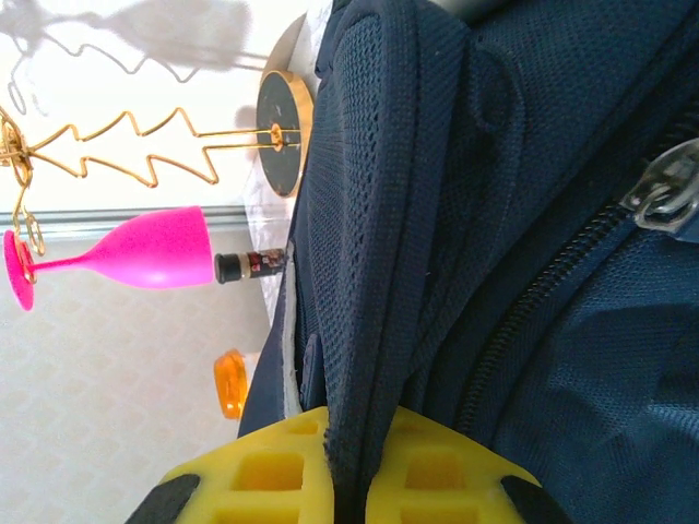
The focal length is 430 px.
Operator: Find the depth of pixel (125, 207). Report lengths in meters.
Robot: 0.744 m
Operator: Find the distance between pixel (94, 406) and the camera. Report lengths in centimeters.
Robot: 64.6 cm
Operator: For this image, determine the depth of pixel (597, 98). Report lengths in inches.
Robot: 3.3 in
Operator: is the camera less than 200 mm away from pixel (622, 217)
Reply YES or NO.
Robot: YES
